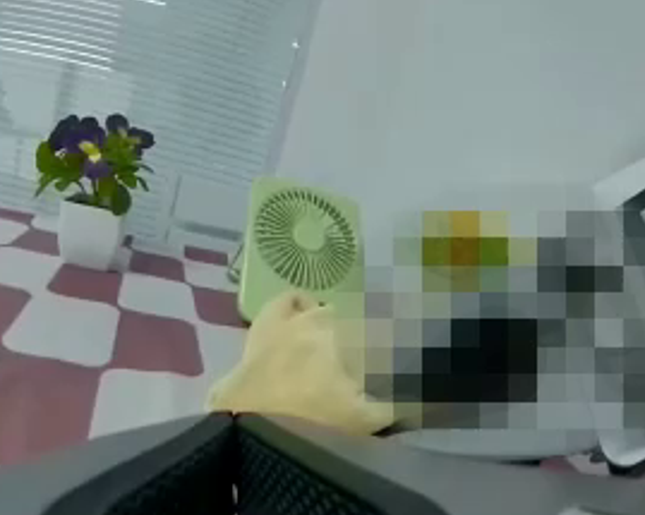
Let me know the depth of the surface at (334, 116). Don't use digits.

Eight hundred eighty-five millimetres.

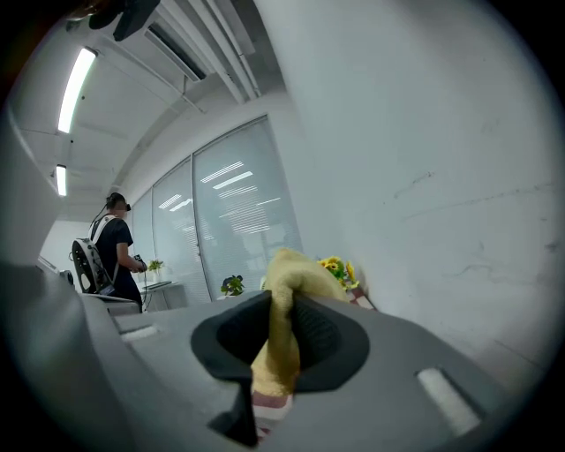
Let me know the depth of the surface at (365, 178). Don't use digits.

Two hundred eighty-eight millimetres.

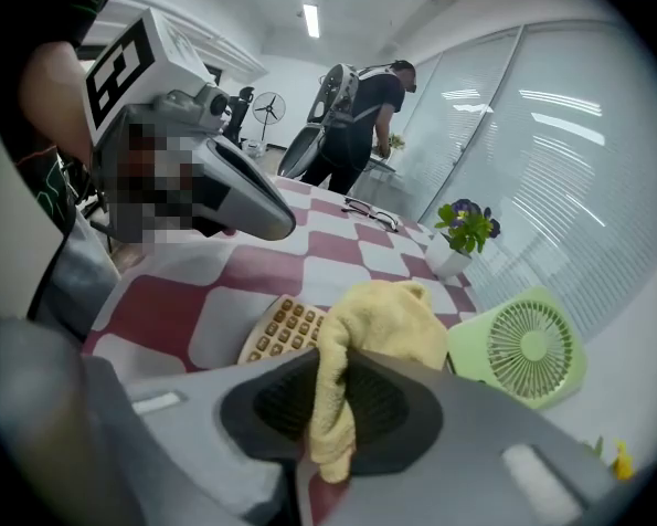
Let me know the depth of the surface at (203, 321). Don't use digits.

One hundred fourteen millimetres.

